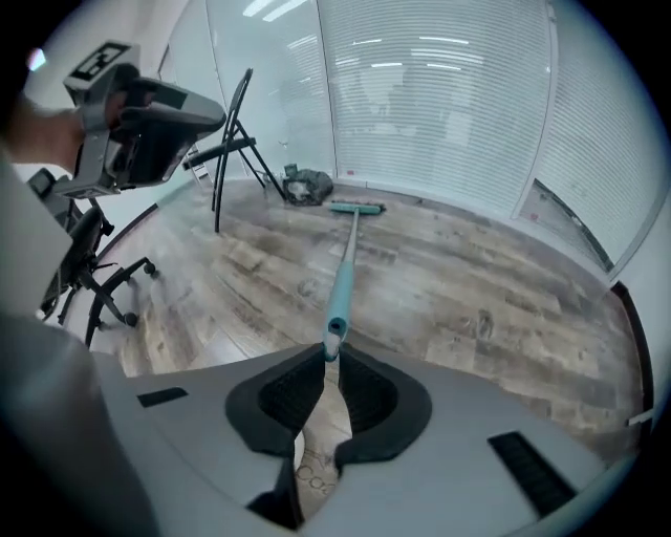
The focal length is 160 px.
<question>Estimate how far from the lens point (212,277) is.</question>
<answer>52.5 cm</answer>
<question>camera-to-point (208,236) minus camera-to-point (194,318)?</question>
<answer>34.4 cm</answer>
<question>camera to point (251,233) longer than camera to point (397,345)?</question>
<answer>yep</answer>
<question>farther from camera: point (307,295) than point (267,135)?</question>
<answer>nope</answer>
